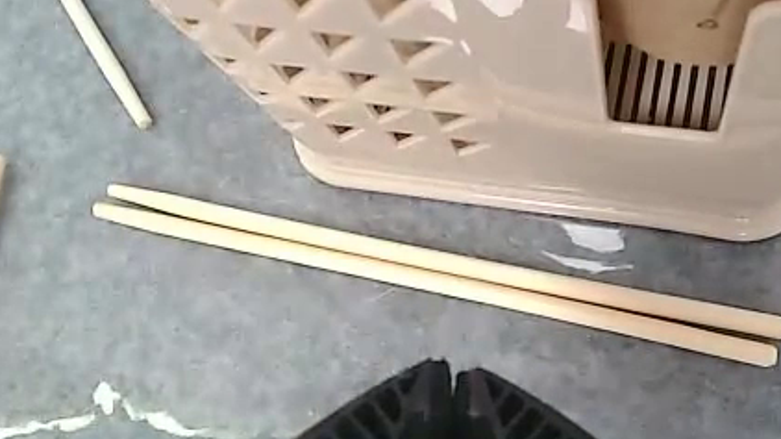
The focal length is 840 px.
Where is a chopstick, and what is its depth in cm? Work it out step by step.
Position in the image: (326, 260)
Endpoints: (95, 207), (776, 357)
Size in pixels = sqrt((776 - 95)**2 + (357 - 207)**2) = 697 px
Actual size ~ 19.5 cm
Distance = focal length * actual size / size in pixels = 840 * 19.5 / 697 = 23.5 cm
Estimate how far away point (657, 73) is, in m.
0.16
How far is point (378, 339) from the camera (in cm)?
22.5
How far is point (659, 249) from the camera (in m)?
0.22
